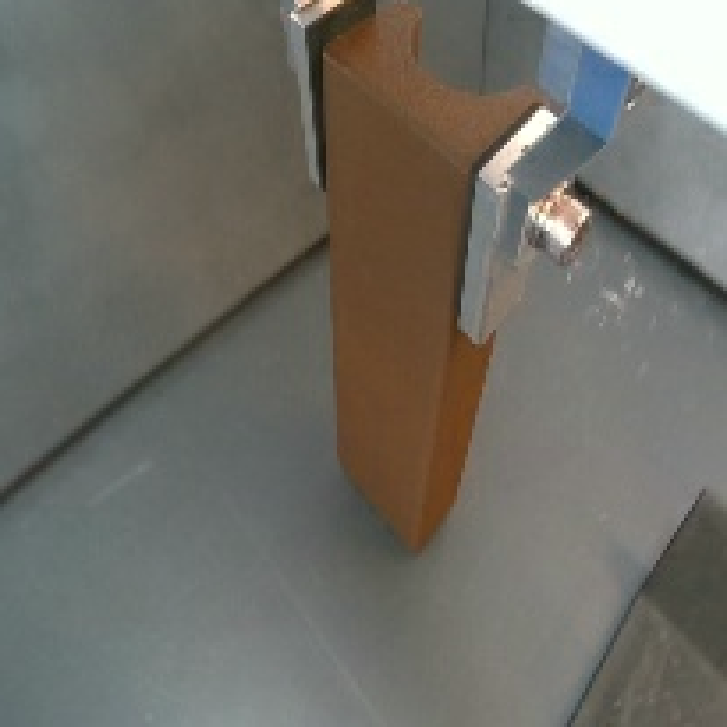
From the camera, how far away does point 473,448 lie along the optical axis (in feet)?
0.859

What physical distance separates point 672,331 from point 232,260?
238 millimetres

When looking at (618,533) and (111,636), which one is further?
(618,533)

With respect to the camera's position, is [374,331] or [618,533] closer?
[374,331]

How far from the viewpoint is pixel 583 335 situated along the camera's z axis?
293 mm

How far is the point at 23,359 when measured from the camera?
9.54 inches

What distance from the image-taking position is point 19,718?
8.23 inches

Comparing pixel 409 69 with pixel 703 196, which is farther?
pixel 703 196

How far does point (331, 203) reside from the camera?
0.500ft

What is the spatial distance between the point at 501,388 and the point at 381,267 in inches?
5.77

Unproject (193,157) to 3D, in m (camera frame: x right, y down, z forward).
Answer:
(-0.084, -0.077, 0.274)

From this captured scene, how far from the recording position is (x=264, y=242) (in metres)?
0.295

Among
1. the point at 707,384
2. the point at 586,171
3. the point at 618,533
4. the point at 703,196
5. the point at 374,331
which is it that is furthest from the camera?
the point at 586,171

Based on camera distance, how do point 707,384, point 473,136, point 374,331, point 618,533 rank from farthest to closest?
point 707,384 > point 618,533 > point 374,331 > point 473,136

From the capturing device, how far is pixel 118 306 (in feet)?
0.854

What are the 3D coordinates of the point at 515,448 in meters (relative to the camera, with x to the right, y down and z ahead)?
(0.073, 0.030, 0.262)

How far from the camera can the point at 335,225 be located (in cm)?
15.6

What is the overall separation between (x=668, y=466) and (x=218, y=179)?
0.244 metres

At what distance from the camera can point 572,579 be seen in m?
0.233

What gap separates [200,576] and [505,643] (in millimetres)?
126

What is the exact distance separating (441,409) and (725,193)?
0.236 metres

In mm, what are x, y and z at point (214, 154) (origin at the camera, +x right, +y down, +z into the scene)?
(-75, -80, 279)

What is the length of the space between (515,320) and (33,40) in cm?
24.9
